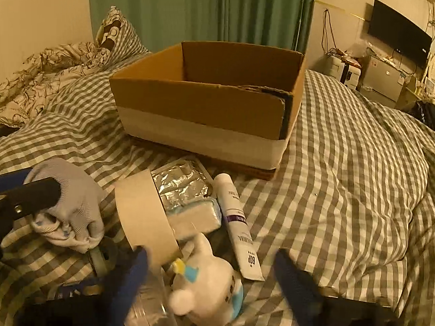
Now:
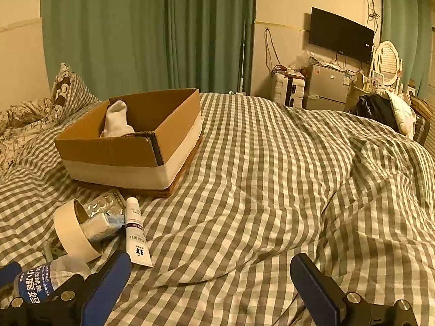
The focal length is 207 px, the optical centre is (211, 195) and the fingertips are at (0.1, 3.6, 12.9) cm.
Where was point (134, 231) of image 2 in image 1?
[241, 228]
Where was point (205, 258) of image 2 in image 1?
[332, 274]
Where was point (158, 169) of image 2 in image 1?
[276, 143]
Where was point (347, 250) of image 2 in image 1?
[434, 273]
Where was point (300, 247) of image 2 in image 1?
[395, 262]
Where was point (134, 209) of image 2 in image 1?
[232, 192]
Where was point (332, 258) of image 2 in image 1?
[419, 279]
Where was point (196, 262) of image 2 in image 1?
[324, 279]
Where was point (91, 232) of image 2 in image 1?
[185, 229]
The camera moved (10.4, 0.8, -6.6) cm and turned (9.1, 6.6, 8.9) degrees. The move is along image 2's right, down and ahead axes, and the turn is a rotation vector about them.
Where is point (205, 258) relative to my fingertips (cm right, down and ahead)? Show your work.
Same point in image 1: (332, 274)
Lens distortion: too large to triangulate
Depth by eye: about 21.1 cm
Right of the camera: about -0.6 cm
Down from the camera: about 6.7 cm
From the fingertips = (right, down, depth) - fingertips = (-0.6, 6.7, 21.1) - (0.1, 3.6, 12.9) = (-0.7, 3.1, 8.2) cm
Would closing now pinch that exact spot? no
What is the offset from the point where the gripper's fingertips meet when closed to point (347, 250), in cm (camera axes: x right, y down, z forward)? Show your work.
Same point in image 1: (434, 273)
Lens distortion: too large to triangulate
Depth by eye: about 20.0 cm
Right of the camera: about 16.1 cm
Down from the camera: about 6.5 cm
From the fingertips = (right, down, depth) - fingertips = (16.1, 6.5, 20.0) - (0.1, 3.6, 12.9) = (16.0, 2.9, 7.1) cm
Would closing now pinch that exact spot? no
